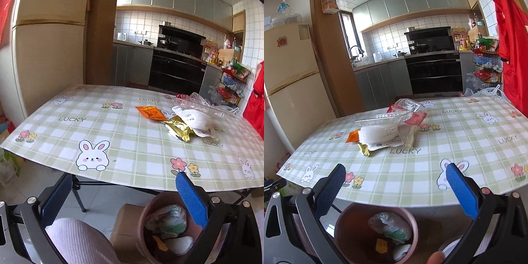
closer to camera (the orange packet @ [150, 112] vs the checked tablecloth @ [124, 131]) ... The checked tablecloth
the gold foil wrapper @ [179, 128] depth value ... 38.3 cm
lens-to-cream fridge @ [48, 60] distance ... 45.2 cm
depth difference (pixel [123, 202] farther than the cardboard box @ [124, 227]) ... 21.5 cm
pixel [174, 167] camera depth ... 27.6 cm
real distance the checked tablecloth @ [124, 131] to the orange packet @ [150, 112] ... 14.1 cm
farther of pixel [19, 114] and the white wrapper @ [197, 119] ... Pixel [19, 114]
